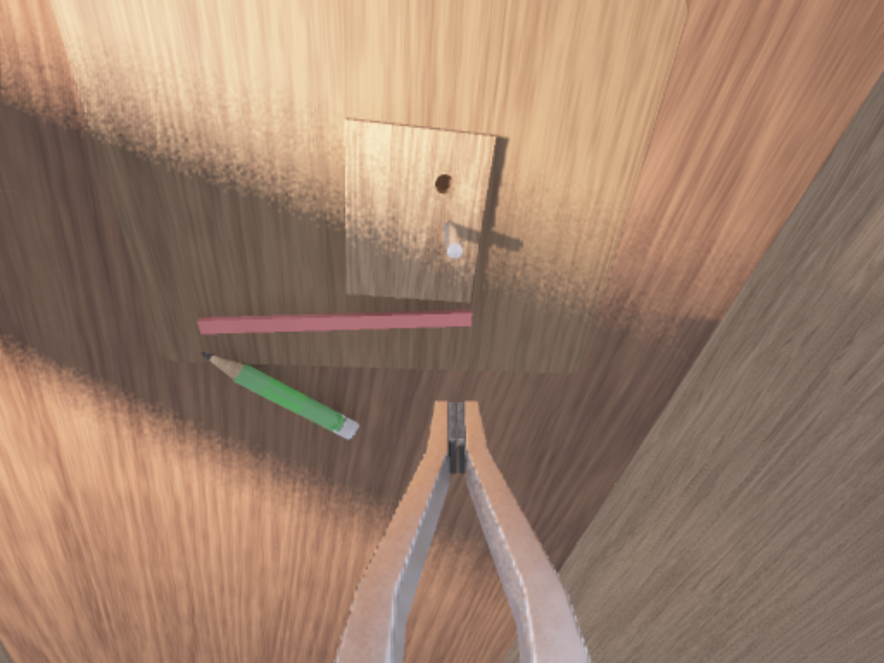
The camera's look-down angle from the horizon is 59 deg.
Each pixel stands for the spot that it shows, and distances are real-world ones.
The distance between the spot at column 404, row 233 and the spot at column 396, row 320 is 0.072 m.
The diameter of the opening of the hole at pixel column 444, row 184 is 0.012 m.
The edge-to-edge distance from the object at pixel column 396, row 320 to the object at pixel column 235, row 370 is 0.015 m.
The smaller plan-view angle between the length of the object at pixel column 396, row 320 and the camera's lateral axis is 0 deg.
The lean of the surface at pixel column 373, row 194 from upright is 90 deg.
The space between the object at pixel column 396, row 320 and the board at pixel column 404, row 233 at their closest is 0.013 m.
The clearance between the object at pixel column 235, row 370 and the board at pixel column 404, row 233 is 0.105 m.
